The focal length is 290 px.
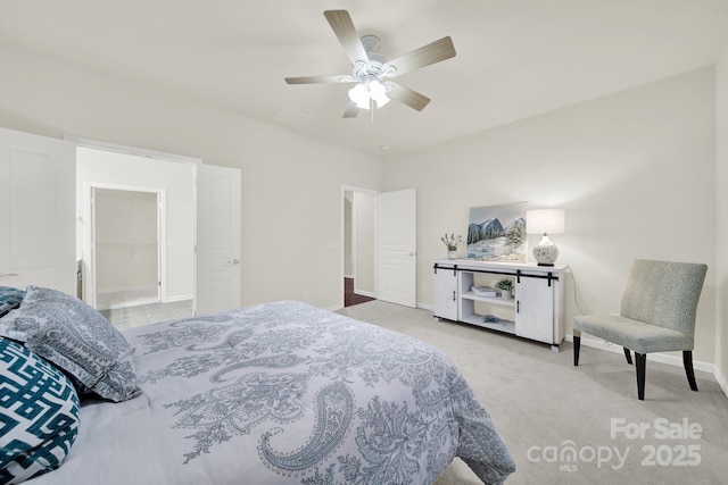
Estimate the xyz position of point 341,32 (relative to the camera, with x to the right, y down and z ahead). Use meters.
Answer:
(-0.13, -1.25, 1.70)

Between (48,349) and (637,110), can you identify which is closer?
(48,349)

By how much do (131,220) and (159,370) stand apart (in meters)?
6.45

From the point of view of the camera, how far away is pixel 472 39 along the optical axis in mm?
2135

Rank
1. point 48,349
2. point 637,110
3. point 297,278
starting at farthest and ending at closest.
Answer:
point 297,278
point 637,110
point 48,349

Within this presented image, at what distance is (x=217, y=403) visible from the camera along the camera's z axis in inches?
36.0

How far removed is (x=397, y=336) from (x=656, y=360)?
9.57 feet

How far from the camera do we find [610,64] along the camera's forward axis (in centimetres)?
245

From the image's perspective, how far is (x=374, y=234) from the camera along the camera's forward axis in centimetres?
550

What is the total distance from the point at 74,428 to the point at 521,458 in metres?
1.93

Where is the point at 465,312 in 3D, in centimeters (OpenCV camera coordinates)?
(137, 95, 385)

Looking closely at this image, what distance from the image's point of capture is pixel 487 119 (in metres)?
3.58

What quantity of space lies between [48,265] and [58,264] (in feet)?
0.19

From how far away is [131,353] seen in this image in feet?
4.03

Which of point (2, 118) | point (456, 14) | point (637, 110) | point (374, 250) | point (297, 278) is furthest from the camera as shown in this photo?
point (374, 250)

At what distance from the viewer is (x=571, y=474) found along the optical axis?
1463 mm

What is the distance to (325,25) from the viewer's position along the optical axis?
201 centimetres

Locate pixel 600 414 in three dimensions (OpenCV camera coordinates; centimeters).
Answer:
(158, 115, 192)

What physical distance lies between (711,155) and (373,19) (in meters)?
3.11

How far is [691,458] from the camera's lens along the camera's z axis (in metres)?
1.56

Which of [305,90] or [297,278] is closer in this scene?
[305,90]

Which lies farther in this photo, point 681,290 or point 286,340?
point 681,290

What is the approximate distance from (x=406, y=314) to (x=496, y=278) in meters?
1.40
